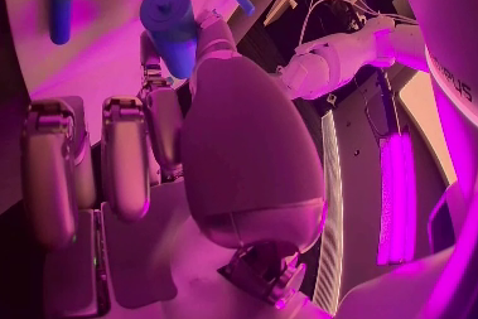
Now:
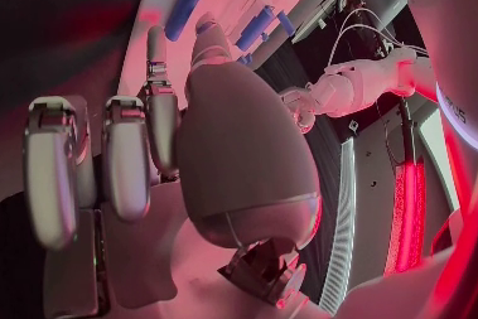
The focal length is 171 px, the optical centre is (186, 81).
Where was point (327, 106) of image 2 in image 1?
[300, 89]
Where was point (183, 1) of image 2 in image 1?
out of view
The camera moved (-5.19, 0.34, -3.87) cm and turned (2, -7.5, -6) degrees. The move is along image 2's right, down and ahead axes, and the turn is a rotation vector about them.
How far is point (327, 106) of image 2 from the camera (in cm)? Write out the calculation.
In image 1: (300, 89)
Lens distortion: too large to triangulate
Estimated depth ~ 32.1 cm
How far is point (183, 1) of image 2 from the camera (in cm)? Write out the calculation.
In image 1: out of view, so can't triangulate
Estimated depth ~ 11.6 cm
